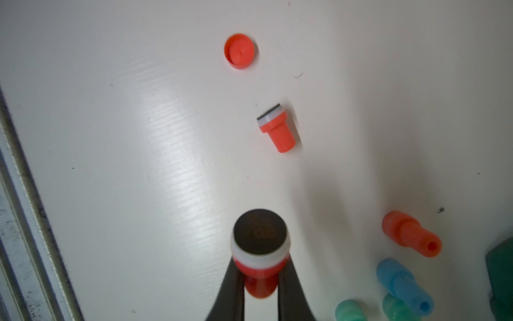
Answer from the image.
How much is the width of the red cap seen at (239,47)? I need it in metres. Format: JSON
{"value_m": 0.026}
